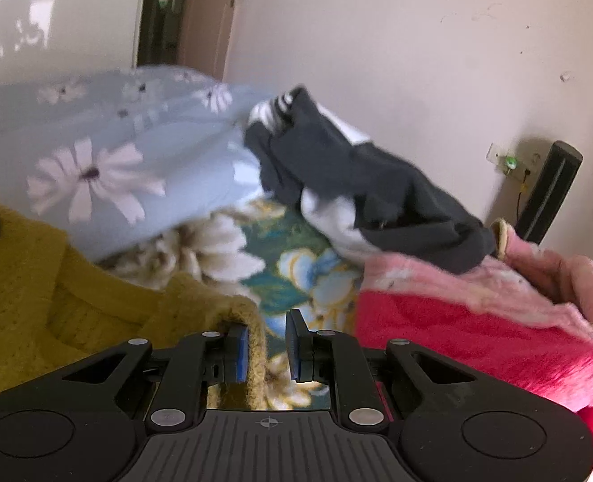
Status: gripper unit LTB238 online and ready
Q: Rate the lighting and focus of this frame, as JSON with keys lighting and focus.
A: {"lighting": "moderate, a bit dim", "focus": "slightly soft"}
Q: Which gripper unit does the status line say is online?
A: The unit online is LTB238.
Q: Is the point at (121, 197) less than 20 inches out from the lens? Yes or no?
A: Yes.
Q: Along the viewing direction, how far away is the point at (382, 302)?
A: 12.2 inches.
Q: camera to the point at (225, 40) distance pls
A: 87.7 inches.
Q: Depth ordering question: the teal flowered bedsheet at (286, 258) in front of the point at (231, 70) relative to the camera? Yes or no?
A: Yes.
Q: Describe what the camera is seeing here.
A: A black two-jaw gripper is in front of a floral-patterned bed or similar surface with a mustard fuzzy fabric, a light blue flowered pillow or cushion, a dark grey and white bundle of cloth and a pink and red fabric on it, with a plain wall behind.
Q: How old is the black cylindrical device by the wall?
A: I can't tell its age from the photo.
